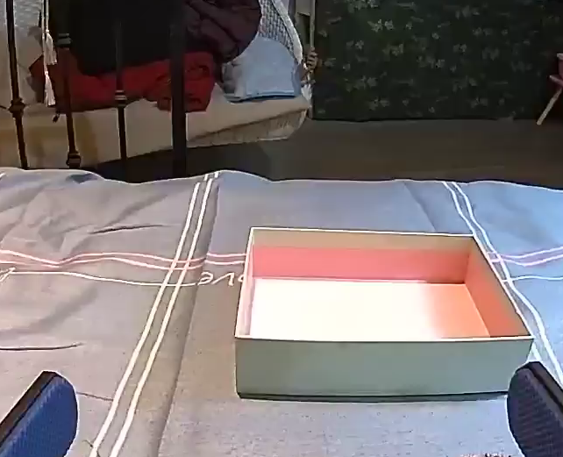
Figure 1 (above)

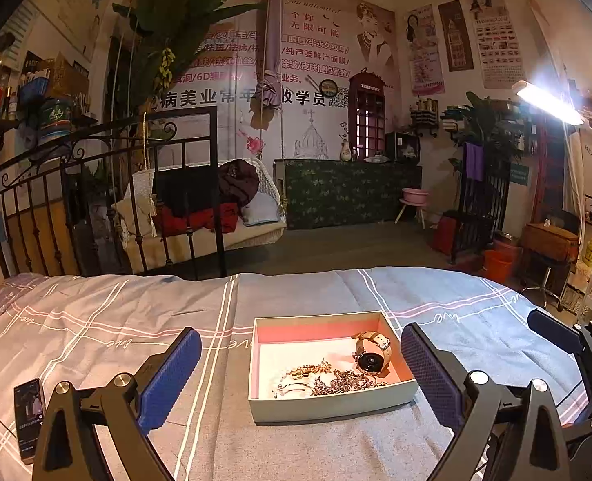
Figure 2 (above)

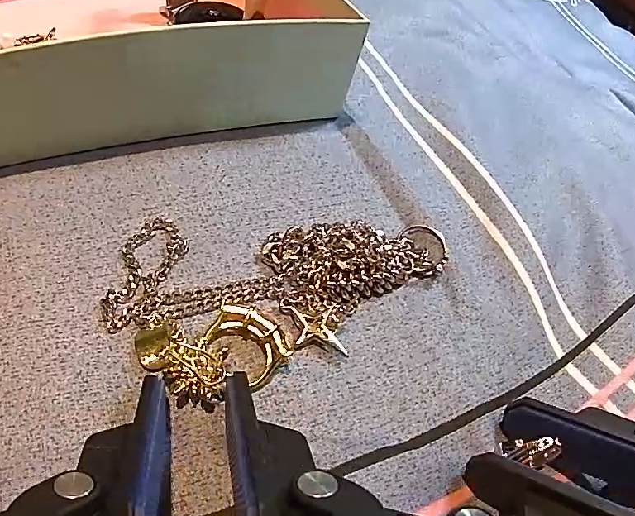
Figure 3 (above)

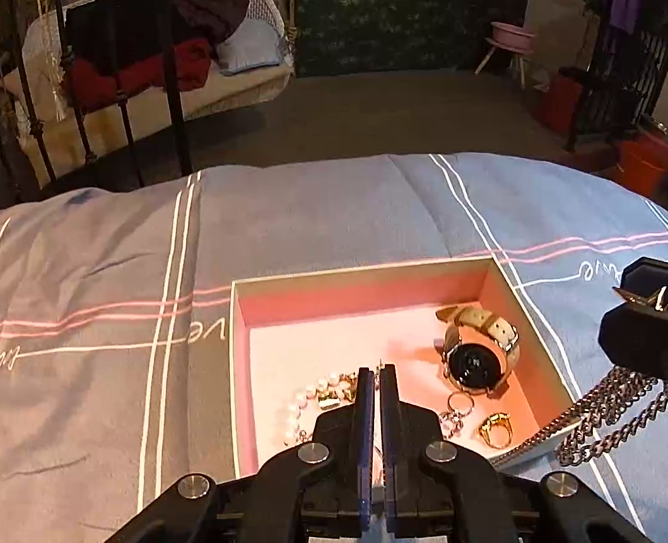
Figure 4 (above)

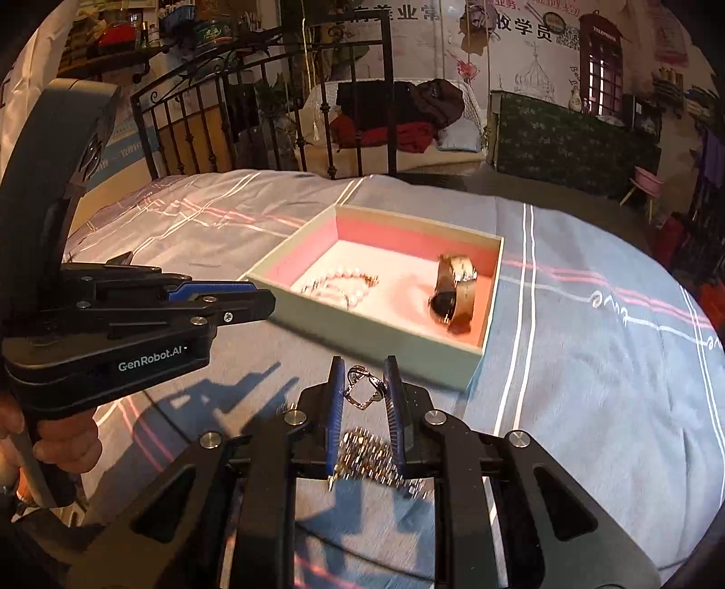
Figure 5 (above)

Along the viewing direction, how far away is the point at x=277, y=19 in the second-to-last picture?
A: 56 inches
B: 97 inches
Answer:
A: 56 inches
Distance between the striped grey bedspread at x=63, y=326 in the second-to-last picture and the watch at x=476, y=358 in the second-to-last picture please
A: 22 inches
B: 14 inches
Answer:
B: 14 inches
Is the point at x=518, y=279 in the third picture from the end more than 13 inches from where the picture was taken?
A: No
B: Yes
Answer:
A: No
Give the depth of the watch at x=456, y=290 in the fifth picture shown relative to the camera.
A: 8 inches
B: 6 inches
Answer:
A: 8 inches
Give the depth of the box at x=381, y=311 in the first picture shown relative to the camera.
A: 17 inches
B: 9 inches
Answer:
A: 17 inches
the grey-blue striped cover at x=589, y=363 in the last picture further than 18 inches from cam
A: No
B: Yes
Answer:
A: No
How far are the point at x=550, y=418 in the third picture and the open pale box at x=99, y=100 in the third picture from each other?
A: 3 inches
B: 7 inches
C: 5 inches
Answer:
B: 7 inches
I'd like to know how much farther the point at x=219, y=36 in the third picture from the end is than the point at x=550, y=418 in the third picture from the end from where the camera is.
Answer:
1 inch
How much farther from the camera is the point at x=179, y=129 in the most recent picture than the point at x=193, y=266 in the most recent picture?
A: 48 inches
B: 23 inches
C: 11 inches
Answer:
B: 23 inches
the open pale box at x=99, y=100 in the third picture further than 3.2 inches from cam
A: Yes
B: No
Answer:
A: Yes
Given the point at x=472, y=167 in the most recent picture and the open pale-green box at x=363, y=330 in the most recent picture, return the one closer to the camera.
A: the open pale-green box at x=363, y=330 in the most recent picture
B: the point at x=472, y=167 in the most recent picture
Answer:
A: the open pale-green box at x=363, y=330 in the most recent picture
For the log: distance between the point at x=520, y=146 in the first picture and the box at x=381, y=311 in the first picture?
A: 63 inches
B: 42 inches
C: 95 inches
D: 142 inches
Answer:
C: 95 inches
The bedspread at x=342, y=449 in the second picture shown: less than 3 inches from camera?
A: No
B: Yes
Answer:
A: No
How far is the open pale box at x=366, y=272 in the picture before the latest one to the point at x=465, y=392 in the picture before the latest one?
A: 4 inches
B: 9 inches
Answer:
A: 4 inches
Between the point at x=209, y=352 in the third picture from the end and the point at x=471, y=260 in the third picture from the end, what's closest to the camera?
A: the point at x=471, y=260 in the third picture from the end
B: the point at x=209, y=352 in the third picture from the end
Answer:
B: the point at x=209, y=352 in the third picture from the end
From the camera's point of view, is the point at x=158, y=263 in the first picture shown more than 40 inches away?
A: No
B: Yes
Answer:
A: No
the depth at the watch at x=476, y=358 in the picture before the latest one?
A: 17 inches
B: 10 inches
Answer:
B: 10 inches
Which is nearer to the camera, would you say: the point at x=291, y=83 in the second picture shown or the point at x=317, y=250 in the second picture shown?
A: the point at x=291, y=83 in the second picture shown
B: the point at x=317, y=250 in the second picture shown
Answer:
B: the point at x=317, y=250 in the second picture shown
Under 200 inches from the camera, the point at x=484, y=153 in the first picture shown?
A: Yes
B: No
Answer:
A: Yes
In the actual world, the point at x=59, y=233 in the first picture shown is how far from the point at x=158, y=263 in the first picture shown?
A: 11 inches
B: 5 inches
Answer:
B: 5 inches
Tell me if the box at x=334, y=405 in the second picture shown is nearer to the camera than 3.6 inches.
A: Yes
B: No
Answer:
B: No
